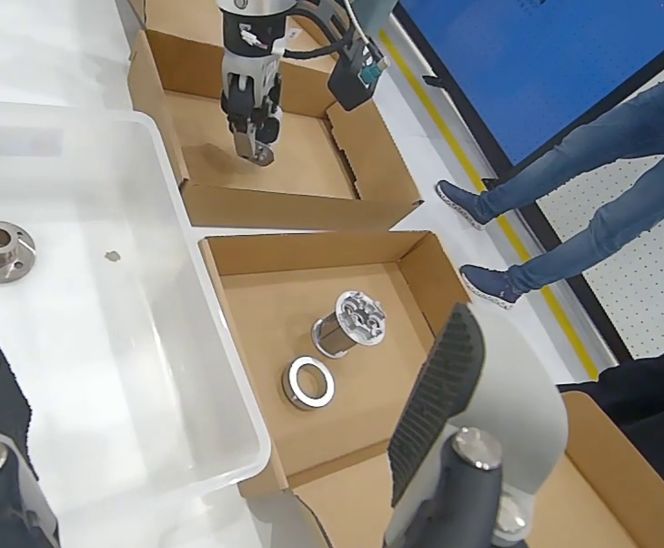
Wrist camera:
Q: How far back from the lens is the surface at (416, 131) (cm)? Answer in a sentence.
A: From where the picture was taken, the surface at (416, 131) is about 213.1 cm away.
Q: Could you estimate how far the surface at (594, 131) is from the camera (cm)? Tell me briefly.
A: The depth of the surface at (594, 131) is 165.4 cm.
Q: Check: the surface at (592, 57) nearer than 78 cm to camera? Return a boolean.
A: False
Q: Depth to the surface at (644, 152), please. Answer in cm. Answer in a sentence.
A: In camera coordinates, the surface at (644, 152) has a depth of 158.3 cm.
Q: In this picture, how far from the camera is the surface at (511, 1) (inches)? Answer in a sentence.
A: The estimated depth of the surface at (511, 1) from the camera is 79.4 in.
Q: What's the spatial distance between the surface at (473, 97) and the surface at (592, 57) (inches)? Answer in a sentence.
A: Measured point to point, the surface at (473, 97) and the surface at (592, 57) are 19.4 in apart.
